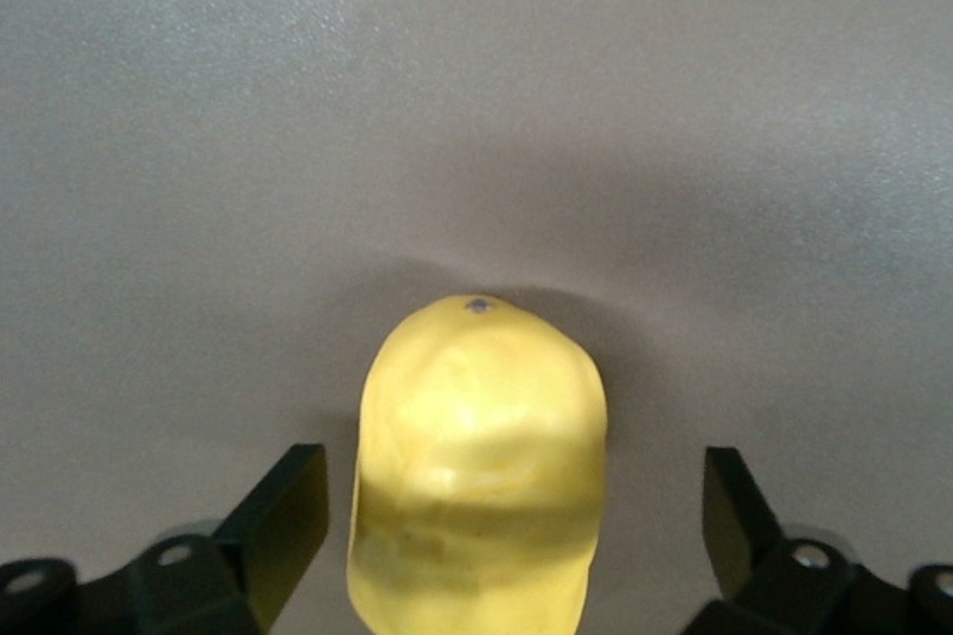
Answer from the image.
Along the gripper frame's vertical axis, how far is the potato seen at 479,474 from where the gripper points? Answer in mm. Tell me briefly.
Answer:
Target offset 21 mm up.
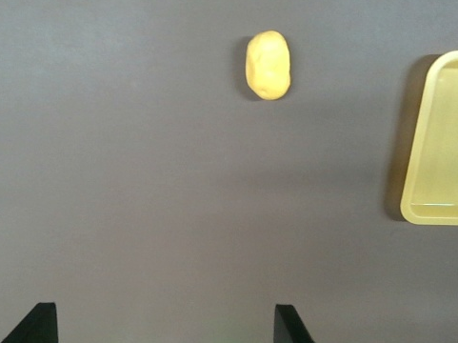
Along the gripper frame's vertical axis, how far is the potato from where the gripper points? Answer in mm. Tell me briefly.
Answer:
Target offset 196 mm up.
